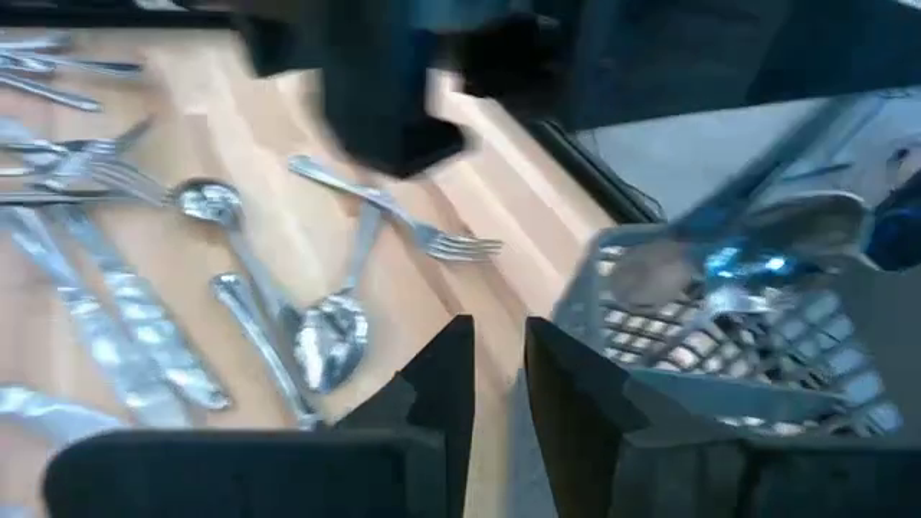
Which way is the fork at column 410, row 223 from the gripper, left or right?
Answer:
left
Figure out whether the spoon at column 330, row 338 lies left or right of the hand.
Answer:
left
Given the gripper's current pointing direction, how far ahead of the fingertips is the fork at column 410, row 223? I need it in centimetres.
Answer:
25.8 centimetres
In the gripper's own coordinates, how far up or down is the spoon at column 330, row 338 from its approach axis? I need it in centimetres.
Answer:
down: 9.0 centimetres
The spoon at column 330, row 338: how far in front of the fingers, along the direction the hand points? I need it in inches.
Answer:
5.9 inches
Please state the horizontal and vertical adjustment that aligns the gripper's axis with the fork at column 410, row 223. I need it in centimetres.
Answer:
left: 4.9 centimetres; down: 5.0 centimetres
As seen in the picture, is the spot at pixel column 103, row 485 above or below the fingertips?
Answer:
below
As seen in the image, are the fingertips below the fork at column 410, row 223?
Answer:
yes
